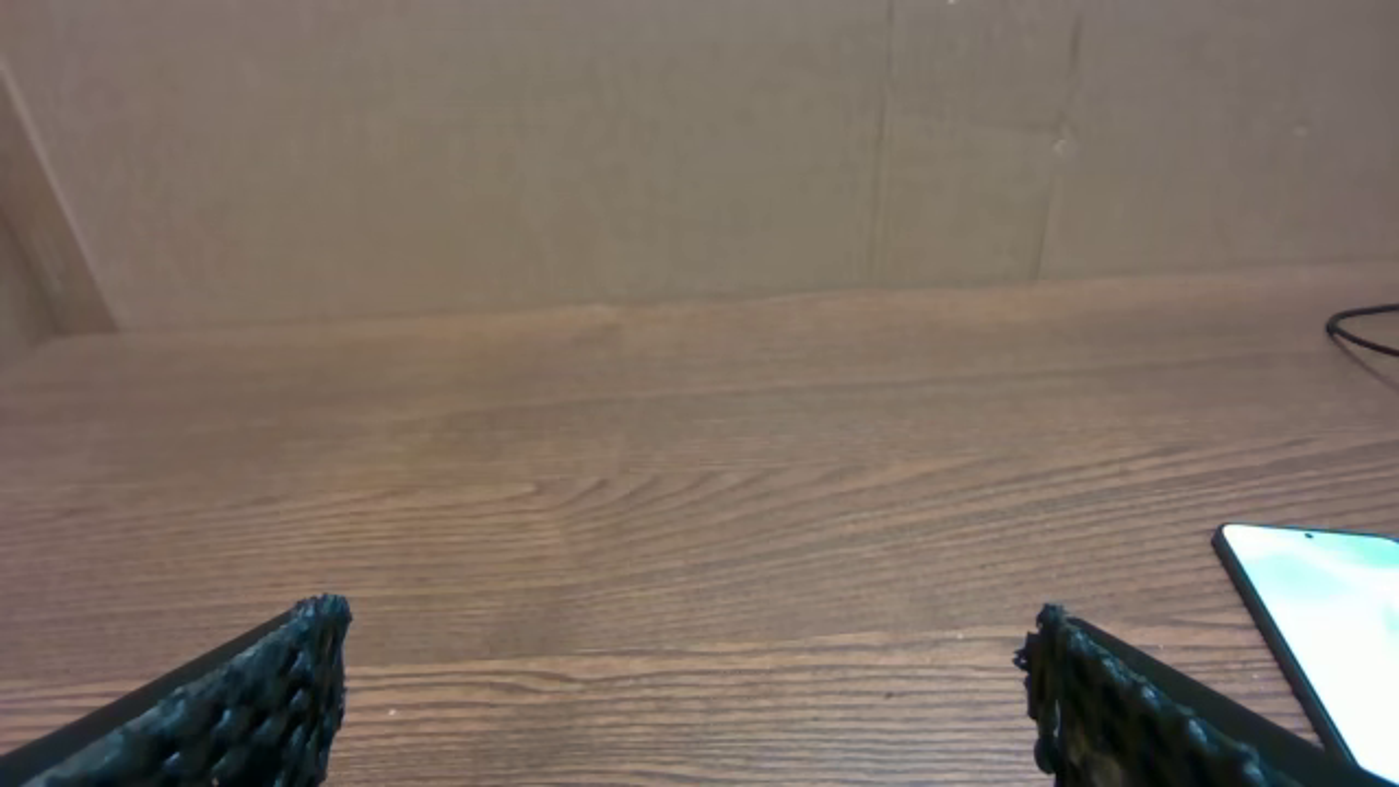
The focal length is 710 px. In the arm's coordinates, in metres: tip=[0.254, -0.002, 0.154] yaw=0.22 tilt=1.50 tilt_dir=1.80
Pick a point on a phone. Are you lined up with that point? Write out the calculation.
Phone: at (1314, 578)
Where the gripper would land if lowered vertically: below the picture
Gap right in the picture ≈ 0.257 m
Gap up in the picture ≈ 0.156 m
Picture right, in the arm's axes = (cos(yaw), sin(yaw)) = (cos(0.22), sin(0.22)) = (0.976, 0.218)
Picture up, in the arm's axes = (-sin(yaw), cos(yaw)) = (-0.218, 0.976)
Move = gap right × picture right + gap up × picture up = 0.257 × (0.976, 0.218) + 0.156 × (-0.218, 0.976) = (0.217, 0.208) m
New position = tip + move = (0.254, -0.002) + (0.217, 0.208) = (0.471, 0.206) m
Length of the move = √(0.217² + 0.208²) = 0.301 m
Lined up (within 0.02 m)? 0.301 ≥ 0.02, so no
